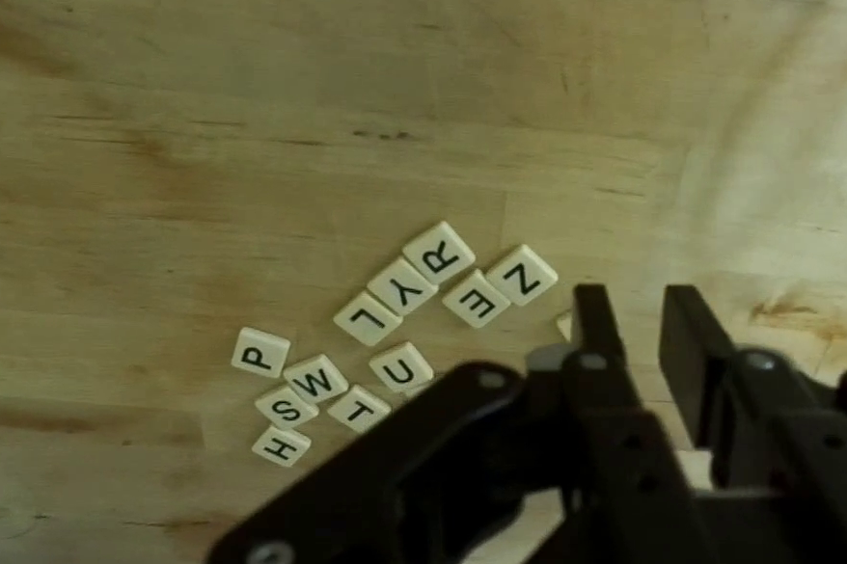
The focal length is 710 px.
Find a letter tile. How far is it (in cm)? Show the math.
Position in the image: (439, 254)
Edges: (422, 233), (452, 276)
Size in the image = sqrt((452 - 422)^2 + (276 - 233)^2) = 52 px
Physical size ≈ 1.9 cm
Distance = focal length * physical size / size in the image = 710 * 1.9 / 52 = 25.9 cm
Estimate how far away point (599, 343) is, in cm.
13.6
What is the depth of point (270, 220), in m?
0.24
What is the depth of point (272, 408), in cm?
28.5
